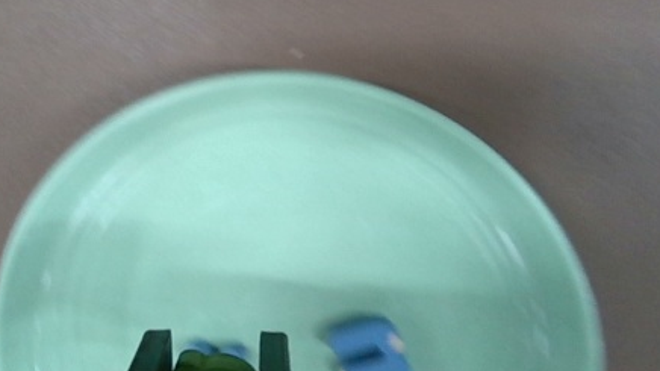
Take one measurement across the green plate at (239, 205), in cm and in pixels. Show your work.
Actual span ≈ 18.6 cm
Edges: (16, 225), (596, 315)
Span in the image = √((596 − 16)² + (315 − 225)²) = 587 px
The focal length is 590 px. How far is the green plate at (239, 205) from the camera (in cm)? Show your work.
Depth = focal length × actual span ÷ span in the image = 590 × 18.6 ÷ 587 = 18.7 cm
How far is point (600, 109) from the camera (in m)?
0.191
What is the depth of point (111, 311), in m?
0.216
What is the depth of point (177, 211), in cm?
20.7
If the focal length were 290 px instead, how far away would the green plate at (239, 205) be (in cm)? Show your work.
Depth = focal length × actual span ÷ span in the image = 290 × 18.6 ÷ 587 = 9.2 cm
